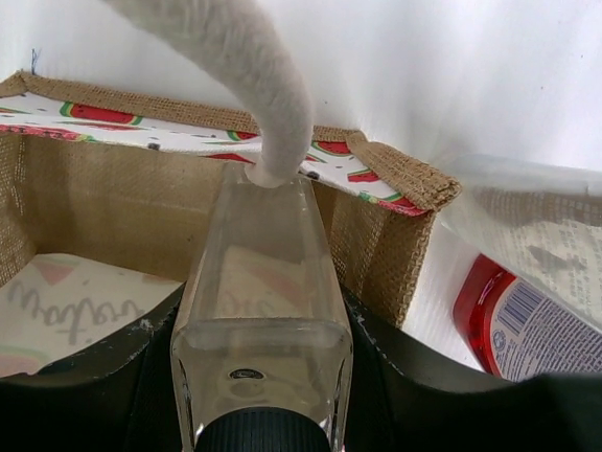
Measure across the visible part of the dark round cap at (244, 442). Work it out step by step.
True size ≈ 2.8 cm
Opposite edges: (198, 442), (327, 442)
Size in pixels = 327 - 198 = 129 px
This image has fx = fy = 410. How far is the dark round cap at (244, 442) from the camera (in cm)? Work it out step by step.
Depth = focal length · true size / size in pixels = 410 · 2.8 / 129 = 8.9 cm
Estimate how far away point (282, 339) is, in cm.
9.5
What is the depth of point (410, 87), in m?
0.259
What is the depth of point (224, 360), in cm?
9.3
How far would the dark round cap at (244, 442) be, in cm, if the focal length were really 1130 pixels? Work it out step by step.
Depth = focal length · true size / size in pixels = 1130 · 2.8 / 129 = 24.5 cm
